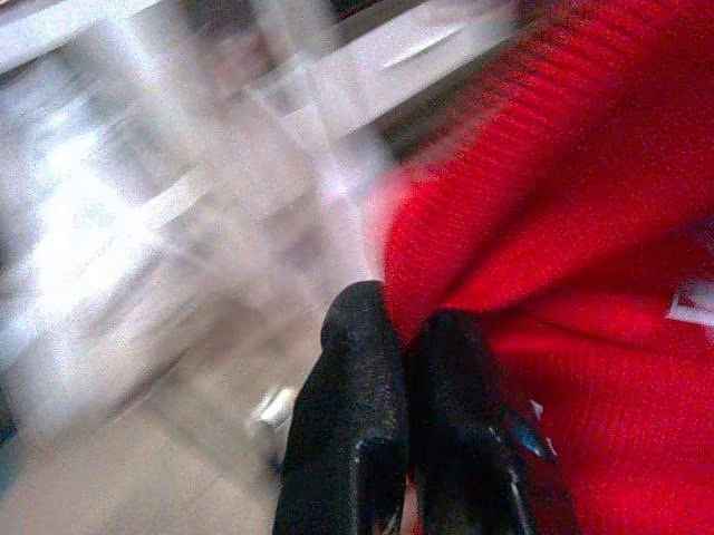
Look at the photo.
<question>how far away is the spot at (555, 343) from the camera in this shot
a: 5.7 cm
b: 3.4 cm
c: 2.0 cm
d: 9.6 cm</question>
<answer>d</answer>
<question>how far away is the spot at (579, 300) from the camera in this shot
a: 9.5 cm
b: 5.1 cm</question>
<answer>a</answer>
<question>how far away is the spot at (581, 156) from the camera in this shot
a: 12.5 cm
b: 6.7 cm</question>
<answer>b</answer>
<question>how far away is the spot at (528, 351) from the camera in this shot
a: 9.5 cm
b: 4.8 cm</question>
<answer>a</answer>
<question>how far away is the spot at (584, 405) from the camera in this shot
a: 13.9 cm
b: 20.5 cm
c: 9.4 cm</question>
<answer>c</answer>
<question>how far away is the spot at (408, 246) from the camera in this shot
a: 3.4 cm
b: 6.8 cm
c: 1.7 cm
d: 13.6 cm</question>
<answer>b</answer>
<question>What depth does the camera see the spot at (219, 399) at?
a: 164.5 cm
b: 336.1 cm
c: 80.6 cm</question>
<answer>c</answer>
